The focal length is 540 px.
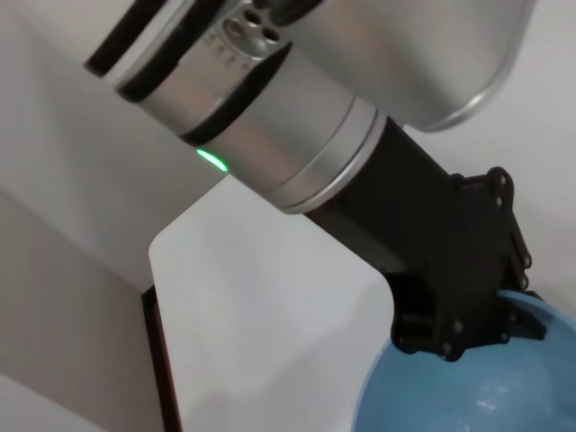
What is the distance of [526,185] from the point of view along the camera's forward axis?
0.48 meters

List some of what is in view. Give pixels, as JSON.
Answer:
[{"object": "bowl", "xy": [468, 400]}]

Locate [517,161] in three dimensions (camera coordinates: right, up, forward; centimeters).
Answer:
(20.4, 5.1, 50.3)

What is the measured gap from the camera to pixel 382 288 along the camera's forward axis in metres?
0.51

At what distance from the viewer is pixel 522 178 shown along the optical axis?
0.49 meters

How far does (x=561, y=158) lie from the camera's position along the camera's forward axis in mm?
476

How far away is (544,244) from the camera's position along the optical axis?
44.1cm

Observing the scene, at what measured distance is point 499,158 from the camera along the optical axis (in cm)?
51.5

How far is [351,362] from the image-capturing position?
48.9cm

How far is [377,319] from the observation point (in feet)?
1.63
